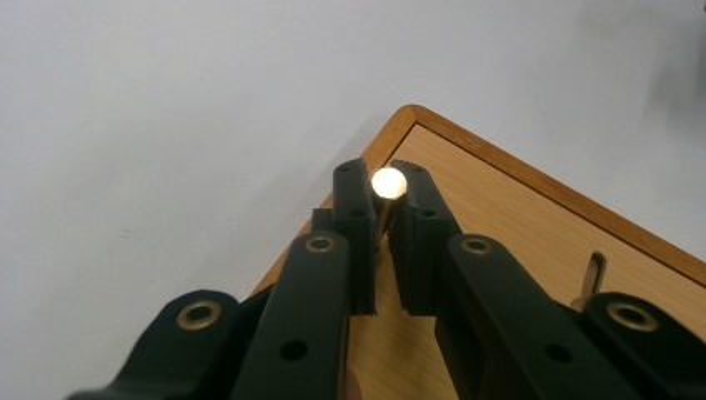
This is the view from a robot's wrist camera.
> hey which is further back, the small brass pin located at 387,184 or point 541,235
point 541,235
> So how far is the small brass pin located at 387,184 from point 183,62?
5.1 in
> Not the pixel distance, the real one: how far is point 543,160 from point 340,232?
5.0 in
